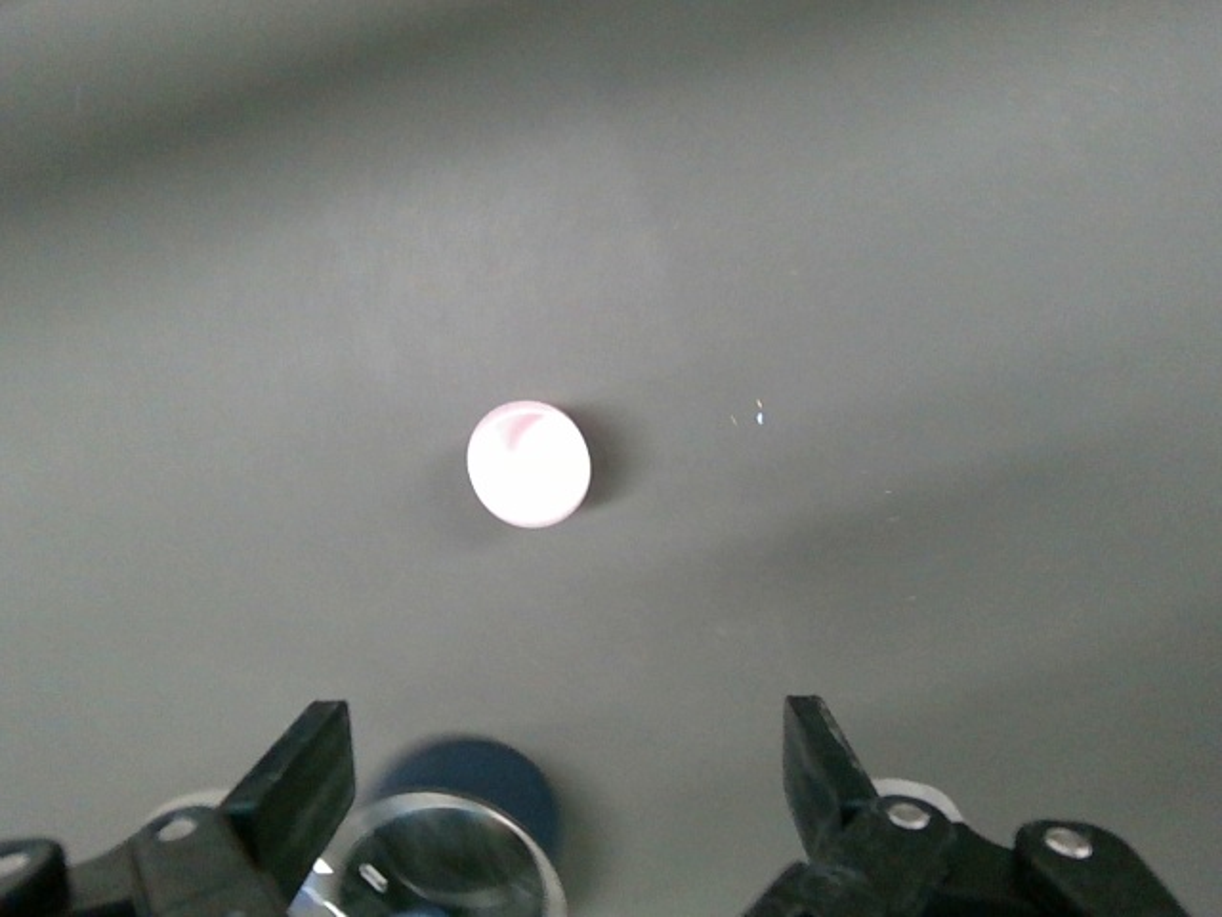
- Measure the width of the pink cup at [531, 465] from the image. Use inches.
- Probably around 3.2 in.
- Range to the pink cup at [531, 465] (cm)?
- It's 50.3 cm away.
